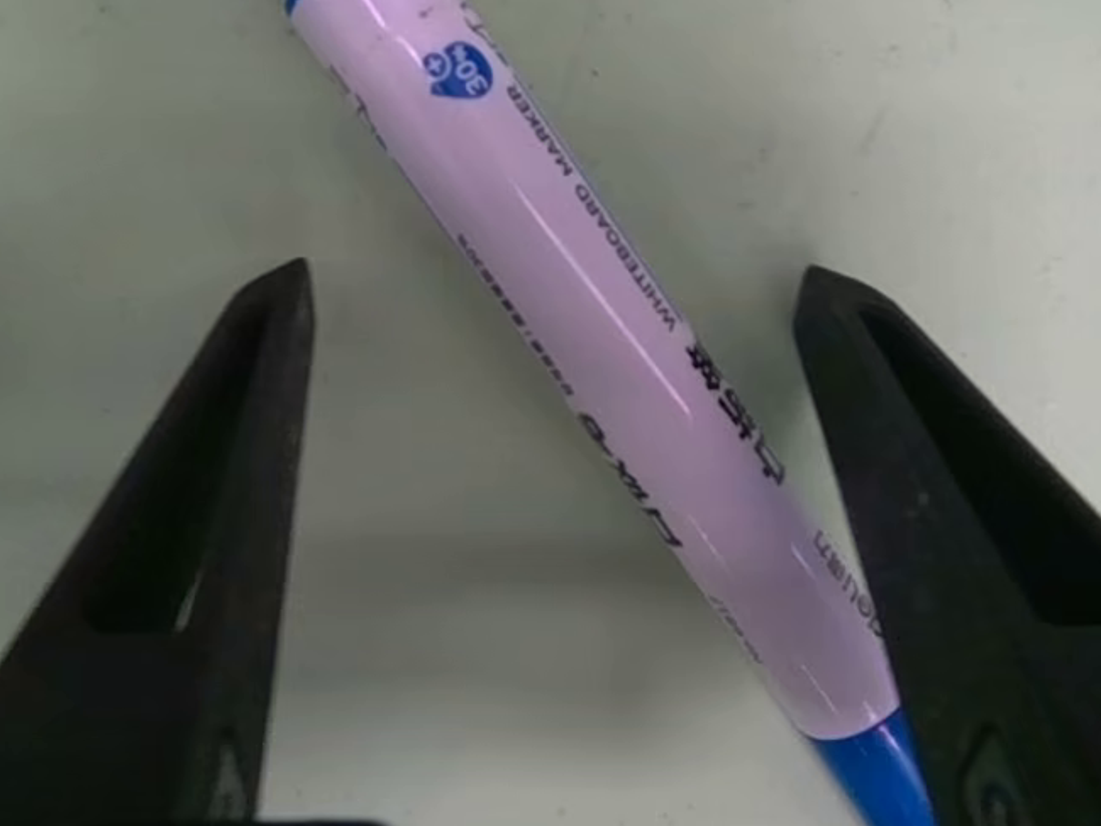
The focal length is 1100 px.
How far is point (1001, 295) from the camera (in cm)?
12.8
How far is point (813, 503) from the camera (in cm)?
13.2
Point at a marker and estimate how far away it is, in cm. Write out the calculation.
Pixel: (602, 344)
Opposite edges: (588, 433), (703, 351)
Apparent size = sqrt((703 - 588)^2 + (433 - 351)^2) = 141 px
Real size ≈ 1.5 cm
Distance from the camera = focal length * real size / apparent size = 1100 * 1.5 / 141 = 11.7 cm
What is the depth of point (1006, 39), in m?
0.123
